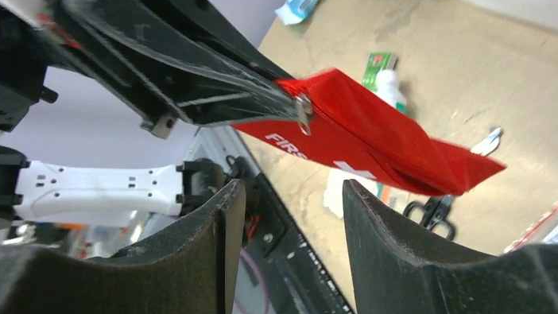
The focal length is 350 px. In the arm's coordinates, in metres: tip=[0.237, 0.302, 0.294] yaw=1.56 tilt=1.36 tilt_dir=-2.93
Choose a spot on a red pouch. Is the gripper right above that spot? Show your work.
Red pouch: pixel (364, 140)
Where the gripper would land: (502, 239)
Offset right in the image ≈ 0.007 m (measured in the arm's xy plane; from this camera angle, the point appears left of the landing spot)
Offset up in the image ≈ 0.032 m
Image right, in the arm's axes = (cos(yaw), sin(yaw)) = (cos(1.56), sin(1.56)) = (0.011, 1.000)
Image up, in the arm's axes = (-sin(yaw), cos(yaw)) = (-1.000, 0.011)
Move = offset right × image right + offset up × image up = 0.007 × (0.011, 1.000) + 0.032 × (-1.000, 0.011) = (-0.032, 0.007) m
Goal = tip + move = (0.237, 0.302) + (-0.032, 0.007) = (0.205, 0.309) m
Length of the move = √((-0.032)² + 0.007²) = 0.033 m
Lined up (within 0.02 m)? 0.033 ≥ 0.02, so no
